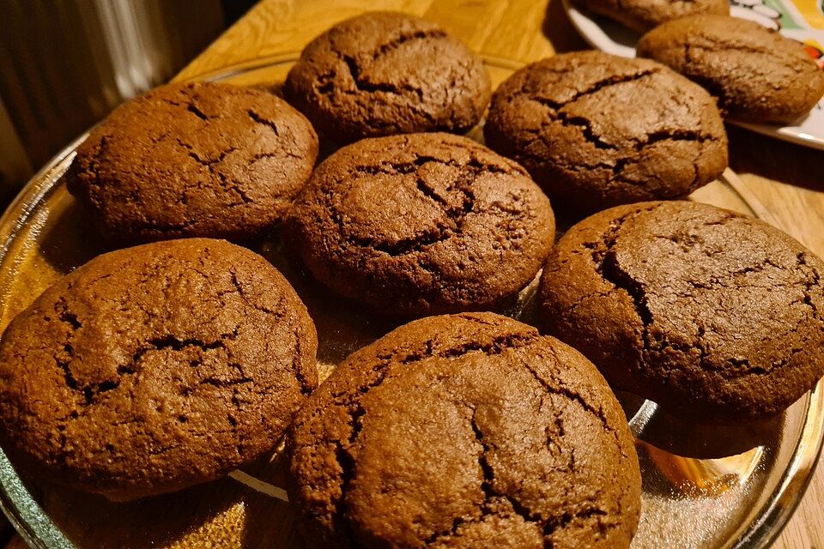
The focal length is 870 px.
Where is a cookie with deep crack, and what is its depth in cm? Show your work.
Pixel: (421, 226)
Endpoints: (287, 218), (552, 231)
Size in pixels = sqrt((552 - 287)^2 + (231 - 218)^2) = 265 px
Real size: about 8.3 cm
Distance from the camera = focal length * real size / size in pixels = 870 * 8.3 / 265 = 27.2 cm
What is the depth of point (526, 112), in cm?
31.2
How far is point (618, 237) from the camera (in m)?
0.270
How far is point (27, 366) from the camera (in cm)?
23.6
